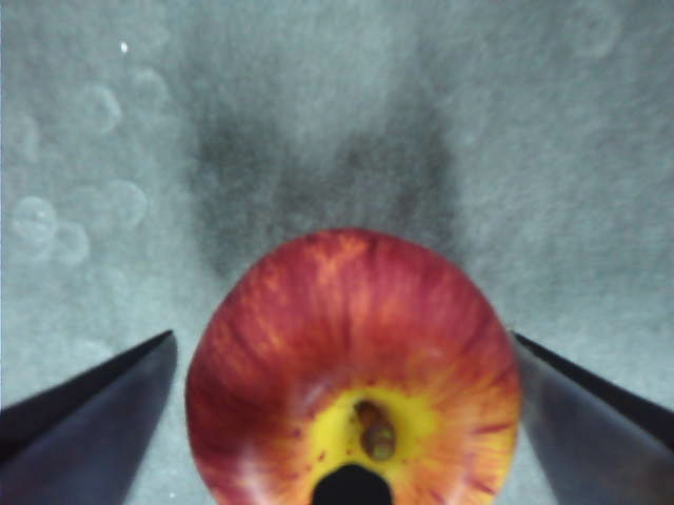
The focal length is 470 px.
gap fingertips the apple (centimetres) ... 4.3
